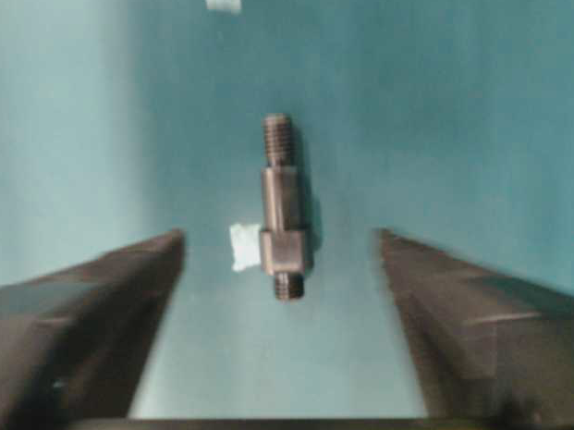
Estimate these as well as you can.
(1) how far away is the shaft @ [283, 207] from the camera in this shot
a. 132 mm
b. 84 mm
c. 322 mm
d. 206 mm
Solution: d. 206 mm
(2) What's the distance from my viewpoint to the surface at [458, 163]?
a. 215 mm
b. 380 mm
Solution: a. 215 mm
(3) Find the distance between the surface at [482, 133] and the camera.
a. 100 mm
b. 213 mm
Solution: b. 213 mm
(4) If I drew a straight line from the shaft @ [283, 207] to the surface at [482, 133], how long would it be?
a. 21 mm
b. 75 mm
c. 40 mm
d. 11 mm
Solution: b. 75 mm
